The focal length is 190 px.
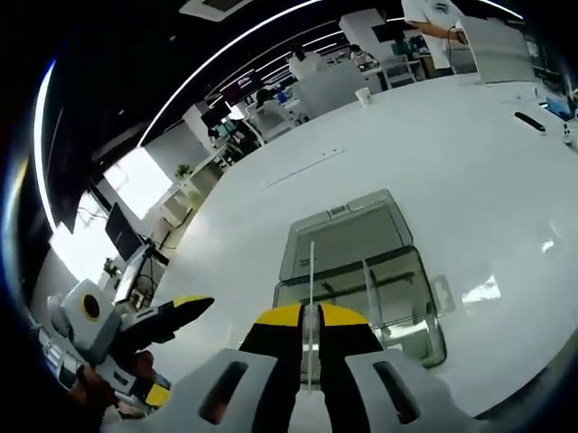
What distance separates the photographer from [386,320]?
0.165 m

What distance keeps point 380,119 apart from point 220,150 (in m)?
3.891

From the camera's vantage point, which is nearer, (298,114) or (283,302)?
(283,302)

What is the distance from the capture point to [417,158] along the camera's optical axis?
31.3cm

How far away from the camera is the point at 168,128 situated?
174.69 inches

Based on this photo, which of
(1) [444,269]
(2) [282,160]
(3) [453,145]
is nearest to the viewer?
(1) [444,269]

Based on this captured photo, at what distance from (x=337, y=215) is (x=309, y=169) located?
0.867 ft

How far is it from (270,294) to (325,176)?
292mm

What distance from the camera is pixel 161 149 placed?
13.793 ft

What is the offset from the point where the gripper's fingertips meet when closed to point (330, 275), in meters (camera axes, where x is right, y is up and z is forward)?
(0.017, -0.008, 0.076)

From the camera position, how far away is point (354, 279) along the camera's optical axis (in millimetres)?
202

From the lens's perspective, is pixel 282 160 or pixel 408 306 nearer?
pixel 408 306

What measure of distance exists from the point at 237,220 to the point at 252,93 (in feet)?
8.966

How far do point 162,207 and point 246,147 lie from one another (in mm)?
2556

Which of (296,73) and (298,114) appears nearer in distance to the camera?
(296,73)

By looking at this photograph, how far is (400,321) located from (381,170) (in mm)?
281

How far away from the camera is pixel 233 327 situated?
0.255 m

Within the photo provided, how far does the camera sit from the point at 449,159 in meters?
0.265

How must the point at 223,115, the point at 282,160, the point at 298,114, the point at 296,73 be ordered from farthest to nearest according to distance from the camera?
the point at 223,115, the point at 298,114, the point at 296,73, the point at 282,160

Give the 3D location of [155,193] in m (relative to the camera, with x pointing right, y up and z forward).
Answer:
(-3.950, 0.677, 3.889)

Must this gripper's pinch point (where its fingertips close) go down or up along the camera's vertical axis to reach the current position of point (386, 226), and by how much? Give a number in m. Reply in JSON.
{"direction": "up", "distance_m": 0.045}

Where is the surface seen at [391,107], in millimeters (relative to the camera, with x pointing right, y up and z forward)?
(328, 419, 573)

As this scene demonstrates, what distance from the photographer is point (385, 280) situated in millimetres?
198

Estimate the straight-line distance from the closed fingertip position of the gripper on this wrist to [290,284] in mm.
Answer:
99

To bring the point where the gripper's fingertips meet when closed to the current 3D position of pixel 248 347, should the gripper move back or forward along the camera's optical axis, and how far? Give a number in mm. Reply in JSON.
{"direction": "back", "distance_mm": 64}

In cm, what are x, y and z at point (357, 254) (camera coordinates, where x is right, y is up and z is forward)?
(6.3, -4.3, 21.8)

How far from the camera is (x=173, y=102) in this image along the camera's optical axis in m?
3.556
